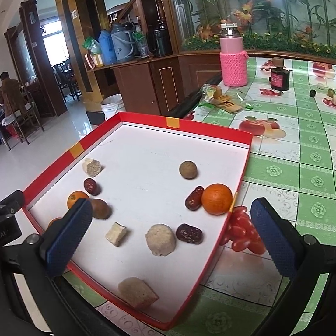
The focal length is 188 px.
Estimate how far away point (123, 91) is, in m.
1.68
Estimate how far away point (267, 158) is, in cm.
25.1
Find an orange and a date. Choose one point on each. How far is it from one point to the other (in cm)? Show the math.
Orange: at (216, 198), depth ≈ 17.6 cm
Date: at (194, 198), depth ≈ 19.5 cm
Difference in the image plane ≈ 2.0 cm
Depth difference = 19.5 − 17.6 = 1.9 cm
Distance = √(difference in the image plane² + depth difference²) = √(2.0² + 1.9²) = 2.8 cm
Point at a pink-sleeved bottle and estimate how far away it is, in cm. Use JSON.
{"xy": [233, 67], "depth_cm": 46.8}
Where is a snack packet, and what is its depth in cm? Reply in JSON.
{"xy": [219, 97], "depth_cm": 40.4}
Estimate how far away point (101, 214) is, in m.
0.19
